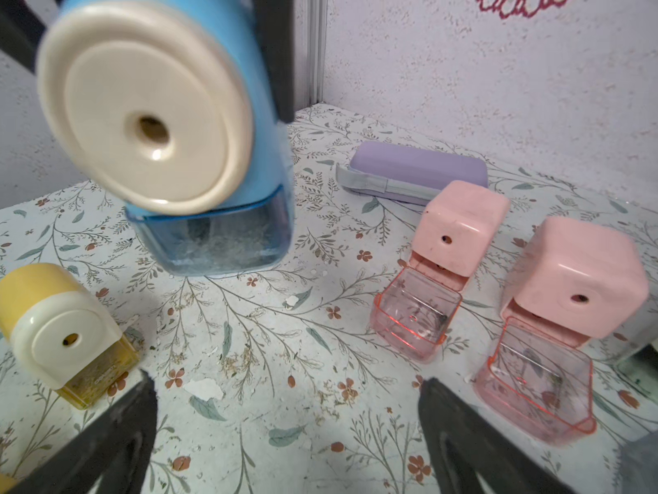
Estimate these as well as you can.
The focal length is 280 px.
Q: What's the sideways correction so the jaws line up with the blue pencil sharpener at 164,129 (cm)?
A: 3.4 to the left
Q: To point my fingers straight at the blue pencil sharpener at 164,129, up or down in my image?
A: up
